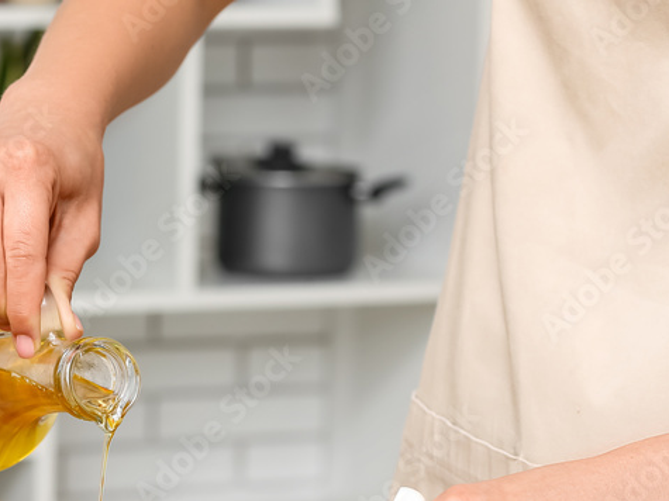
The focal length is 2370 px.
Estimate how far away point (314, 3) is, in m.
2.700
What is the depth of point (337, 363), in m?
3.136
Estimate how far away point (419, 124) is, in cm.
286.4
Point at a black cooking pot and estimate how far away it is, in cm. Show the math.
Position in the image: (290, 214)
Opposite edges: (220, 214), (404, 185)
Span in the image = sqrt((404 - 220)^2 + (214 - 185)^2) = 186 px
Actual span: about 21.5 cm
Distance from the camera = focal length * actual span / span in the image = 2370 * 21.5 / 186 = 274.0 cm
